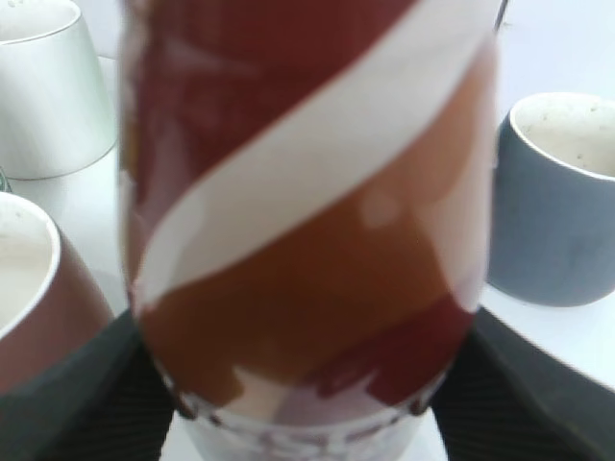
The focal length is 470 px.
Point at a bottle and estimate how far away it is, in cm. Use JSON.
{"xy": [244, 287], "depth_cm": 6.9}
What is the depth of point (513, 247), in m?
0.225
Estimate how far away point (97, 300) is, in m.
0.166
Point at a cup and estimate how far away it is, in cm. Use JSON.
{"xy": [553, 218], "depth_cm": 20.6}
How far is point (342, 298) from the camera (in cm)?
6.8
